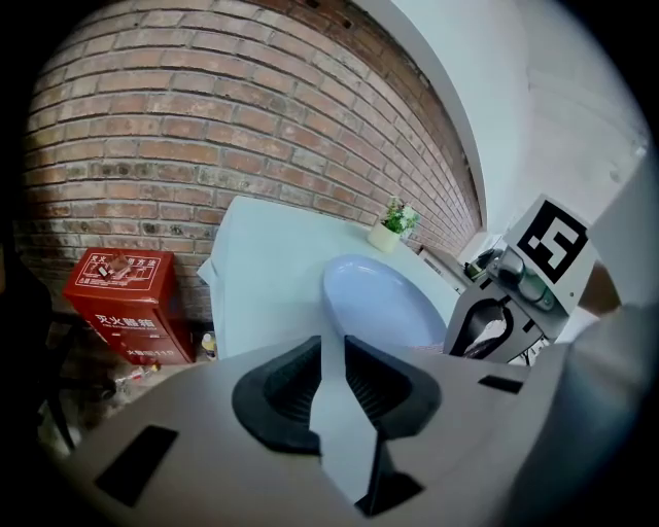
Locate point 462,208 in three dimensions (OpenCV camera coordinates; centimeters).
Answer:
(124.3, -50.7, 114.9)

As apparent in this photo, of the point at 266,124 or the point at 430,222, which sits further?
the point at 430,222

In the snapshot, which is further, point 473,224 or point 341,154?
point 473,224

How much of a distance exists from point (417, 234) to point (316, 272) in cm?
101.9

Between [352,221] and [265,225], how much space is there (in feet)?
1.44

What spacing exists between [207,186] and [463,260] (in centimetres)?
309.7

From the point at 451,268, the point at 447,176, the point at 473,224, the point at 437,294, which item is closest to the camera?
the point at 437,294

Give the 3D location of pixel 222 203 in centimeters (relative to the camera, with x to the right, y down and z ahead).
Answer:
(-31.4, -17.5, 38.8)

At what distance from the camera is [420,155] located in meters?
0.58

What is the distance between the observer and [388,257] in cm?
50.1

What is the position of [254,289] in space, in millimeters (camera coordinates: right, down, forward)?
(-95, 35, 184)

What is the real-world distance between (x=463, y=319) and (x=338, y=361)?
0.15 meters

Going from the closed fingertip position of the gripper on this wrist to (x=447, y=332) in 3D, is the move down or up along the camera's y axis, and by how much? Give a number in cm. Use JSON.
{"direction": "down", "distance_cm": 2.8}

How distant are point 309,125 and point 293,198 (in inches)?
9.03

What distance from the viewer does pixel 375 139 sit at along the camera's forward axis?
459mm

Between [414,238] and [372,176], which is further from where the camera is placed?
[414,238]

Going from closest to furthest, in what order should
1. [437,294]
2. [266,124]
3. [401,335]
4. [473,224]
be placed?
1. [401,335]
2. [266,124]
3. [437,294]
4. [473,224]

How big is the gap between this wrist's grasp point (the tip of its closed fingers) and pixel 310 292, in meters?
0.12

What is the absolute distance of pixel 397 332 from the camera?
225mm

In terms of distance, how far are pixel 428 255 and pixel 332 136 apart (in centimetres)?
113.4

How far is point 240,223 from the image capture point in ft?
0.94

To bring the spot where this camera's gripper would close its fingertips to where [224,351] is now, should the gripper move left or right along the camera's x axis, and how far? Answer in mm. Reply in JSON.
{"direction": "left", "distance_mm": 105}

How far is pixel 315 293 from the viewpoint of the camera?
226 millimetres

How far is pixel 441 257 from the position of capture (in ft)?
3.74

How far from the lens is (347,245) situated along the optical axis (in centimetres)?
42.8

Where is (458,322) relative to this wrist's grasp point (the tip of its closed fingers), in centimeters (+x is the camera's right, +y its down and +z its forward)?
(13.5, 1.4, 2.7)

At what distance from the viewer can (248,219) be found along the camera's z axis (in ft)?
1.02
